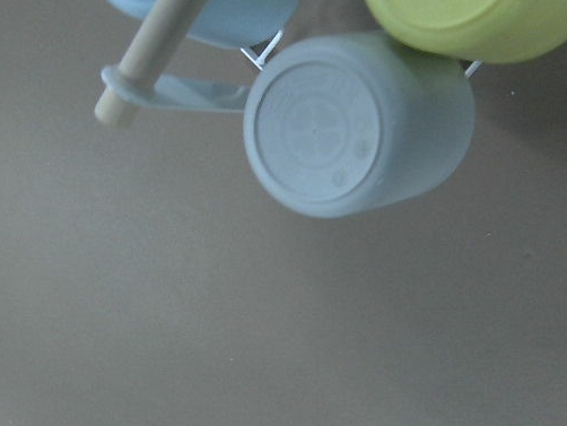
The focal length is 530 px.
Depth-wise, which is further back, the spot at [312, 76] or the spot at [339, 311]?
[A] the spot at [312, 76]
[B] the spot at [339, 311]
B
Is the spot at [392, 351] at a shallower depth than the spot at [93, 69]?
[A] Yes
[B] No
A
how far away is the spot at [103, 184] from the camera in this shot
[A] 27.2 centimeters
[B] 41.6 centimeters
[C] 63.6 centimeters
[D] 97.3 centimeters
B
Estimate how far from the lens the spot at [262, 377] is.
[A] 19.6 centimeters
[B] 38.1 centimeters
B
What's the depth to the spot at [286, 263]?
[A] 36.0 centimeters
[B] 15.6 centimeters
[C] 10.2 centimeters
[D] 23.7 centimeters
A
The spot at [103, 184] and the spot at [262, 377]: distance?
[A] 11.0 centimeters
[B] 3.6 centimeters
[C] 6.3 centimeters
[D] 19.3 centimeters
D
